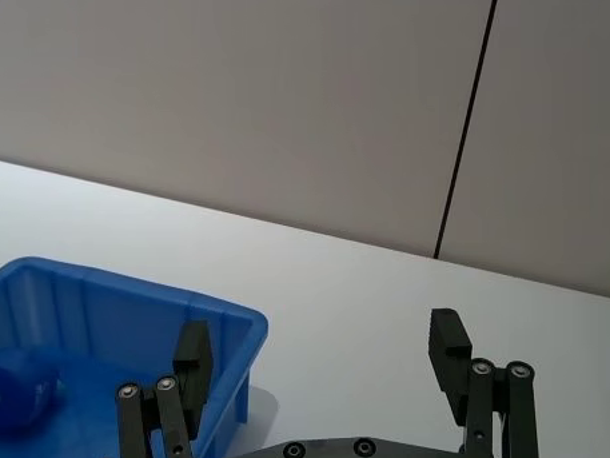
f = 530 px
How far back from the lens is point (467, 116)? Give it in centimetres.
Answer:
47.7 cm.
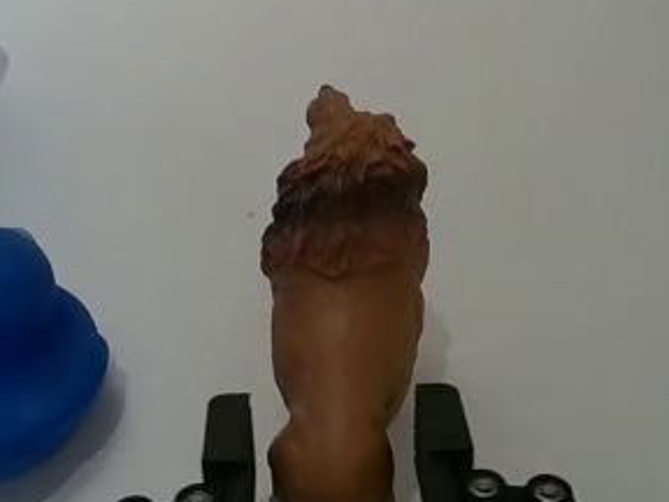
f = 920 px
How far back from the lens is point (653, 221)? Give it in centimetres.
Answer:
25.5 cm.
